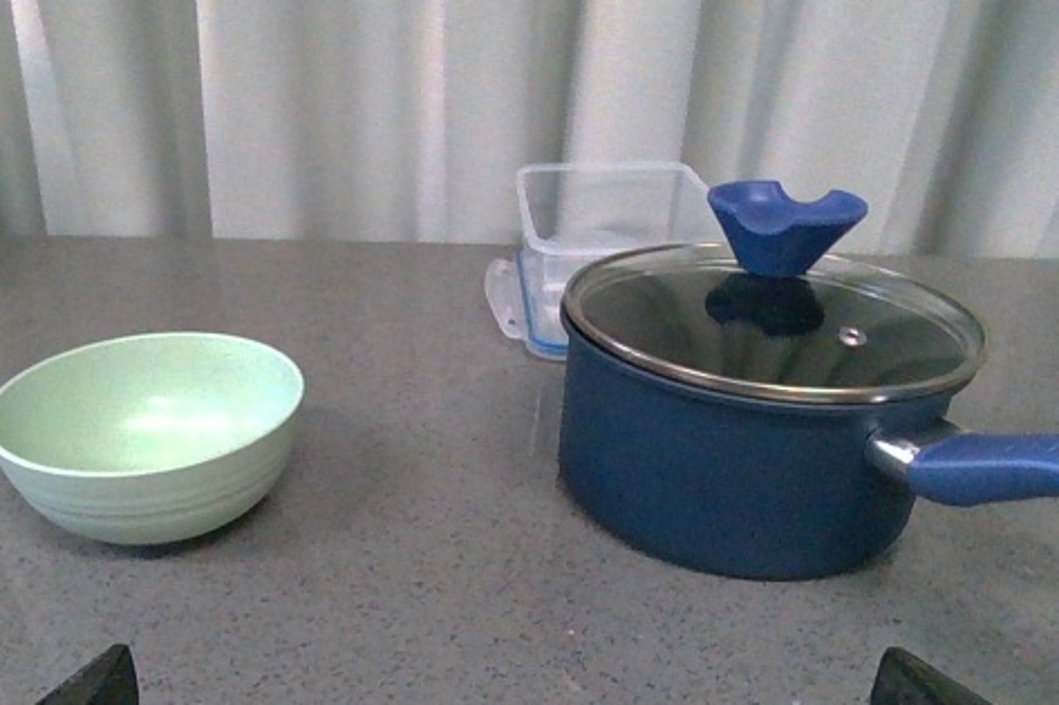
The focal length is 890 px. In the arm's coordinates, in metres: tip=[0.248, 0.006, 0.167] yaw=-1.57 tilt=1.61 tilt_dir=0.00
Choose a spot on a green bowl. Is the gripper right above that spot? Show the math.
Green bowl: pixel (133, 437)
Where the gripper would land: below the picture
Offset right in the picture ≈ -0.150 m
Offset up in the picture ≈ 0.314 m
Picture right, in the arm's axes = (cos(yaw), sin(yaw)) = (cos(-1.57), sin(-1.57)) = (0.001, -1.000)
Picture up, in the arm's axes = (-sin(yaw), cos(yaw)) = (1.000, 0.001)
Move = offset right × picture right + offset up × picture up = -0.150 × (0.001, -1.000) + 0.314 × (1.000, 0.001) = (0.314, 0.150) m
New position = tip + move = (0.248, 0.006) + (0.314, 0.150) = (0.562, 0.156) m
Distance to move = √(0.314² + 0.150²) = 0.348 m
Lined up (within 0.02 m)? 0.348 ≥ 0.02, so no
